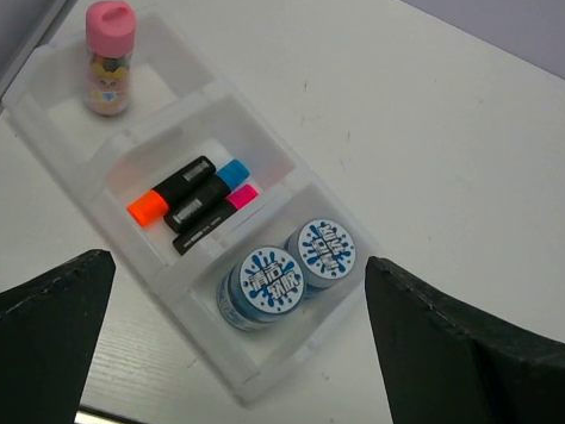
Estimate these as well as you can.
is point x=44, y=25 further away than 1000 millimetres from cam
Write 1 for yes and 0 for no. Answer: 0
Is point x=237, y=259 less than 280 millimetres out from the lens? Write 1 for yes and 0 for no. Answer: 0
Can you see whether point x=192, y=82 or point x=297, y=123 is farther from the camera? Answer in a sentence. Answer: In this photo, of point x=192, y=82 and point x=297, y=123, the more distant one is point x=297, y=123.
I want to know how far point x=494, y=336 is from the camera. Answer in a sentence. Answer: The picture puts point x=494, y=336 at a depth of 83 millimetres.
Looking at this photo, what's the depth of point x=118, y=155? Answer in a sentence. Answer: Looking through the camera, point x=118, y=155 is about 397 millimetres away.
